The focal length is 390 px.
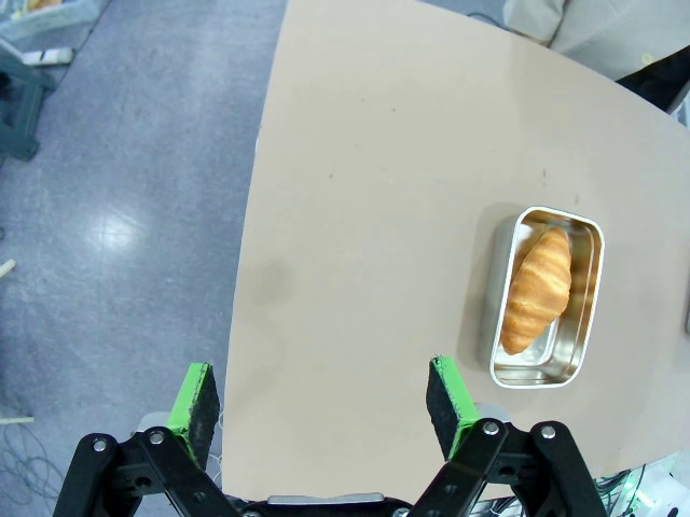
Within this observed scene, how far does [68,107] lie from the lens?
111.4 centimetres

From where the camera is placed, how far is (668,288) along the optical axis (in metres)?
0.442

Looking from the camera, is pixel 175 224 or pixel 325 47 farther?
pixel 175 224

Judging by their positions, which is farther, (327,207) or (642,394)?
(642,394)

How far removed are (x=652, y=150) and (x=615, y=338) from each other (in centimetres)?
28.0

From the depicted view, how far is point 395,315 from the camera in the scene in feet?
1.295

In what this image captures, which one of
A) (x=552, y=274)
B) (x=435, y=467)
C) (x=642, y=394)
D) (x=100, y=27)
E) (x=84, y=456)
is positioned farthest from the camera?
(x=100, y=27)

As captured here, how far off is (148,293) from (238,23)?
0.990 m

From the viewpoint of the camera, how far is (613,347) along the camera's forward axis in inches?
17.14

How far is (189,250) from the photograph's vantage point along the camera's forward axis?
120.9 centimetres

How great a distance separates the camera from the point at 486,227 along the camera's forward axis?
0.398m

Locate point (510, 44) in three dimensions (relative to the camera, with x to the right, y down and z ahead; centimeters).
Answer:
(20.7, -26.5, 38.3)

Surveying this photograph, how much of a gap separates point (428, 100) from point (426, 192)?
9.9 centimetres

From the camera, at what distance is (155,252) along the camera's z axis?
3.926ft

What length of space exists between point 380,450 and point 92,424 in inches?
52.35

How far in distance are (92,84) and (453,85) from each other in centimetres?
133.9

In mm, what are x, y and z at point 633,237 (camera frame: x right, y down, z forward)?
(402, -40, 423)

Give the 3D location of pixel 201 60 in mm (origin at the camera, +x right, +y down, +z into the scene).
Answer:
(-466, -708, 1163)

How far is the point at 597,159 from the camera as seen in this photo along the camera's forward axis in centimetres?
40.7

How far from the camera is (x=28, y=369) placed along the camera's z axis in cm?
116.2

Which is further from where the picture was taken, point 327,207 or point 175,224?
point 175,224

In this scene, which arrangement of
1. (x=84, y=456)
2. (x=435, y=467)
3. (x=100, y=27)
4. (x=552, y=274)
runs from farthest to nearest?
(x=100, y=27) > (x=435, y=467) > (x=552, y=274) > (x=84, y=456)

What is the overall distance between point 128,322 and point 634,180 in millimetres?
1401
